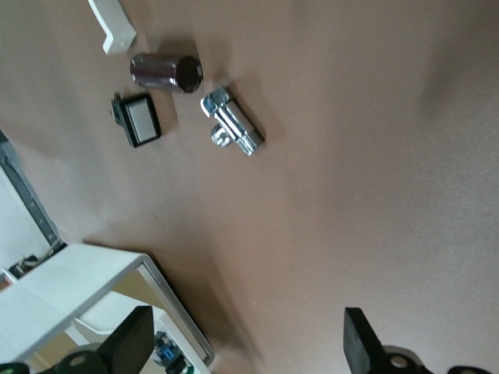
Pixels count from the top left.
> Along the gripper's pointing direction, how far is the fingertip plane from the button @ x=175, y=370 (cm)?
27.6
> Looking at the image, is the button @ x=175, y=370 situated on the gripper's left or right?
left
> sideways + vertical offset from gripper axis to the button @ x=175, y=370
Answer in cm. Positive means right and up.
-12.4, -20.2
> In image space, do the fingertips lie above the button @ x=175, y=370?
yes
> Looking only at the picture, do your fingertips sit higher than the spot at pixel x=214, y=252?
no
